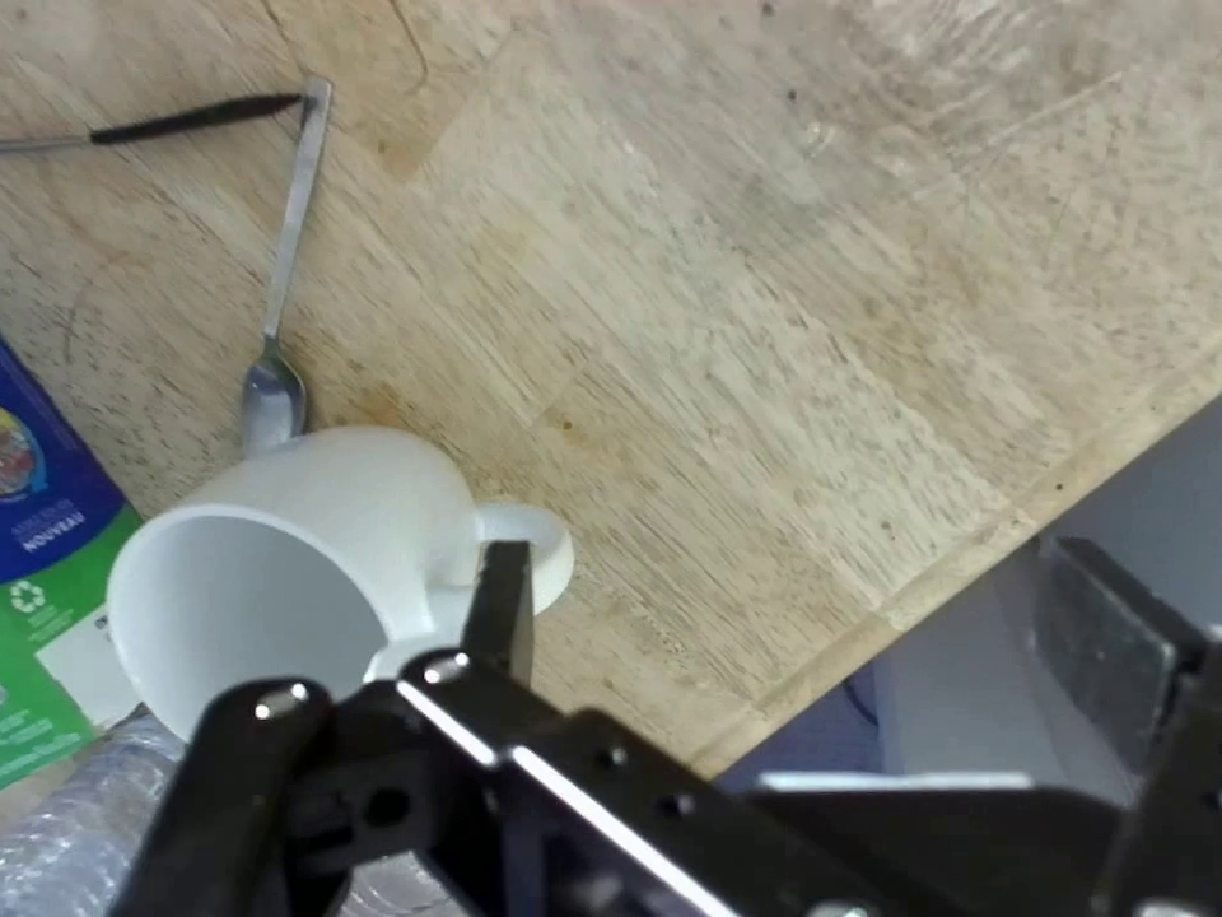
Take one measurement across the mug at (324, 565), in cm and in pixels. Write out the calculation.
Actual size ≈ 11.6 cm
Opposite edges: (118, 651), (474, 503)
Size in the image = sqrt((474 - 118)^2 + (651 - 503)^2) = 386 px
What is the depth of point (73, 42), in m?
0.325
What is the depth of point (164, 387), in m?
0.372
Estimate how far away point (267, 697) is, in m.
0.106
